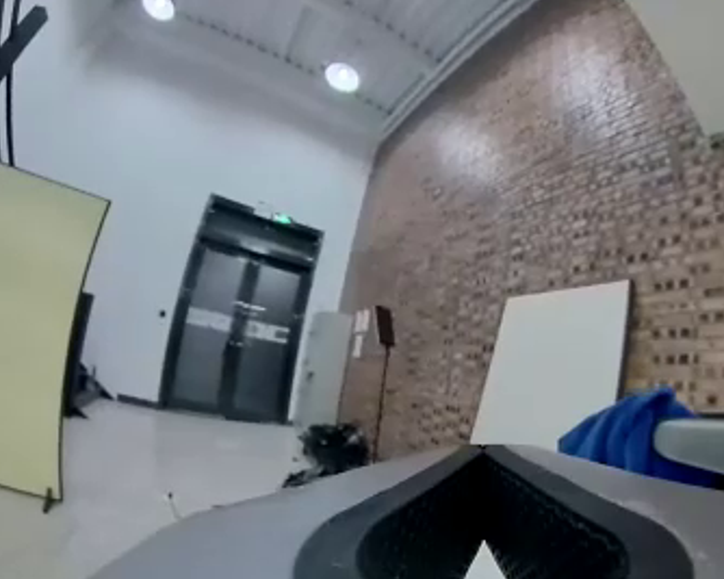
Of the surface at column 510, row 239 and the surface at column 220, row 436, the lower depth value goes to the surface at column 510, row 239.
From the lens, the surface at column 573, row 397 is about 1.36 m away.
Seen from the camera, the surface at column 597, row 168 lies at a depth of 1.65 m.
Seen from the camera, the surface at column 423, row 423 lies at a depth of 2.74 m.
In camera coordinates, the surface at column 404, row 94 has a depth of 5.72 m.
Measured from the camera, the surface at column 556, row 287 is 1.78 m away.
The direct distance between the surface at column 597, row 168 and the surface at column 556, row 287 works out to 0.85 m.
